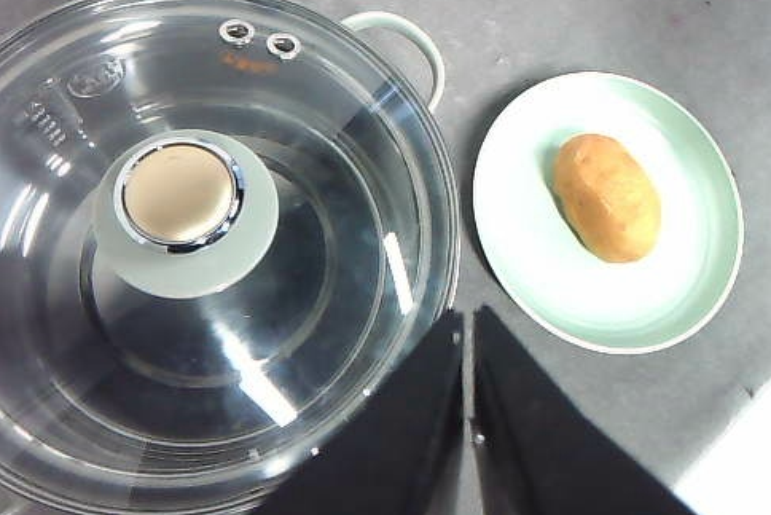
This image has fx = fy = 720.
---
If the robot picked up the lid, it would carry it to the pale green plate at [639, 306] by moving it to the right in the frame.
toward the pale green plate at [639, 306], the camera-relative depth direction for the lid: farther
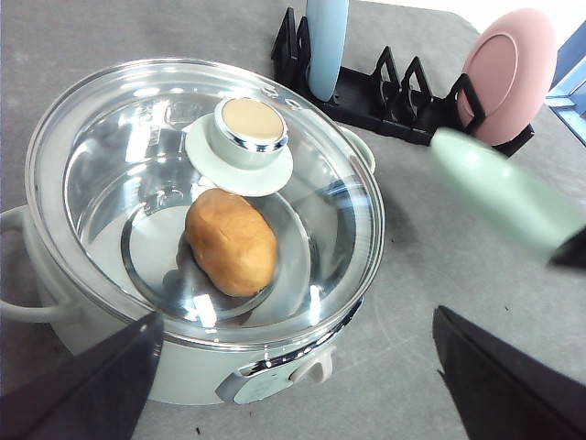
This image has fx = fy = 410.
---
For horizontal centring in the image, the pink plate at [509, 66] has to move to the left.
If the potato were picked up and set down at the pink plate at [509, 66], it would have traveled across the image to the right.
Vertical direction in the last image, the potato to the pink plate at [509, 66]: up.
